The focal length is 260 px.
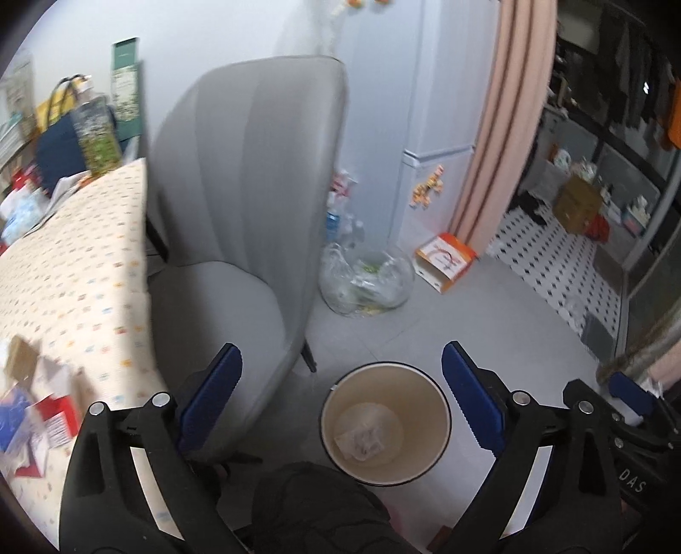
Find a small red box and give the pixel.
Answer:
(55,416)

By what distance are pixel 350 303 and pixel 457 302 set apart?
19.99 inches

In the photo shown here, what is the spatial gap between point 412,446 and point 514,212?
1.92 metres

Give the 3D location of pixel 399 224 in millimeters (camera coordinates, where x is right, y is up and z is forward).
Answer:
(222, 182, 960)

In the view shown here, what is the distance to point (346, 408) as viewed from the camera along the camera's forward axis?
0.62 m

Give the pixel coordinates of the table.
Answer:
(77,273)

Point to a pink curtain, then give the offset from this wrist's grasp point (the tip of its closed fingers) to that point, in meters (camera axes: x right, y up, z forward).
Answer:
(498, 128), offset (0.646, 0.621, 0.673)

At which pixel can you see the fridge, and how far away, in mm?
(439, 128), 719 mm

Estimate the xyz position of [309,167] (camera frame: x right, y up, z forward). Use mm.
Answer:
(-37, 129, 301)

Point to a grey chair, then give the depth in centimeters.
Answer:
(251, 192), 46.1 centimeters

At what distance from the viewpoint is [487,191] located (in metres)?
1.01

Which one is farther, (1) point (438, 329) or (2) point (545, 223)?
(2) point (545, 223)

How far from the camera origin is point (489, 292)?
3.775 ft

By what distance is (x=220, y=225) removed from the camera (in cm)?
54.9

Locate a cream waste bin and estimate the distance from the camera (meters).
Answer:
[426,409], 0.488 meters

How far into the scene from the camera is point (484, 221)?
1.09m

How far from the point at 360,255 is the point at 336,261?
127 mm

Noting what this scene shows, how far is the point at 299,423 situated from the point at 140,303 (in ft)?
2.37

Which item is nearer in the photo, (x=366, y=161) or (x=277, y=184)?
(x=277, y=184)

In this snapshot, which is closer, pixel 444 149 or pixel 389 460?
pixel 389 460

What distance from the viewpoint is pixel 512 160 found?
2.720 ft

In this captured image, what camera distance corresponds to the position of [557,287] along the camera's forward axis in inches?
46.95

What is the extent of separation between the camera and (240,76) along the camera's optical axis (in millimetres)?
388
